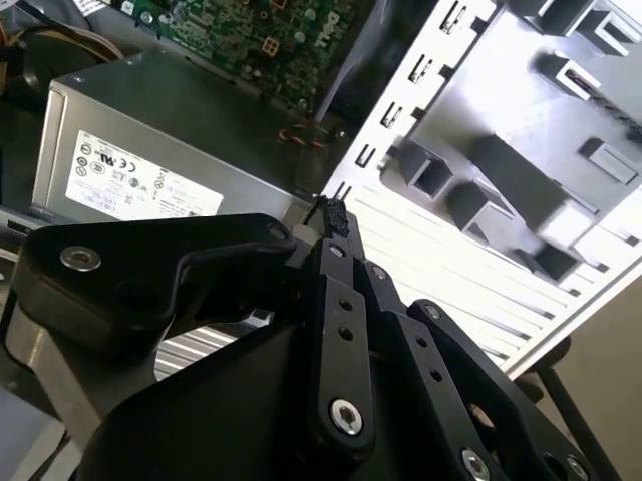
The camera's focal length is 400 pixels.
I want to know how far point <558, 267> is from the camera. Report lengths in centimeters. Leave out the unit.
39.2
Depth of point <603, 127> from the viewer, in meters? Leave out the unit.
0.343
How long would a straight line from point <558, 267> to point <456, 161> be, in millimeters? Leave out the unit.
152
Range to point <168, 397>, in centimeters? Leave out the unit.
6.0
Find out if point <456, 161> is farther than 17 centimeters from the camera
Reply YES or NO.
YES.
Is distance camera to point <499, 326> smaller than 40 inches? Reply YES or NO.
YES.
